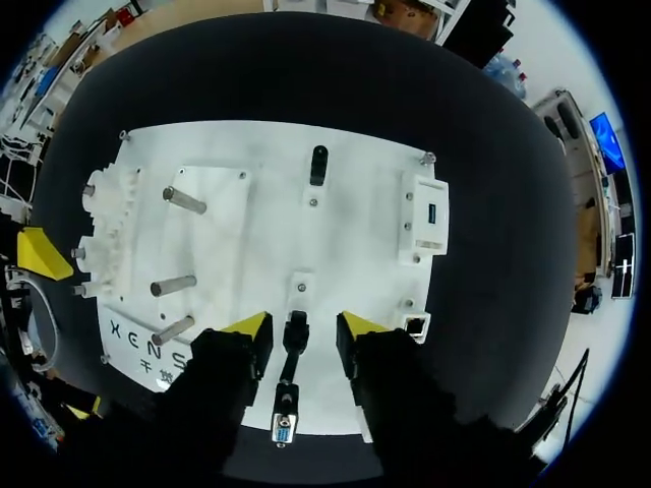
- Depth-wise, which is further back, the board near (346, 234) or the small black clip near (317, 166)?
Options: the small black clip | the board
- the board
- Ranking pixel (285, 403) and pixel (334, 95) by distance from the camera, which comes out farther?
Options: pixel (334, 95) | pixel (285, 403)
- pixel (334, 95)
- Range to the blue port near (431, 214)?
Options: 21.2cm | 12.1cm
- 12.1cm
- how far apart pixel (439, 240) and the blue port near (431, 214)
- 1.8cm.
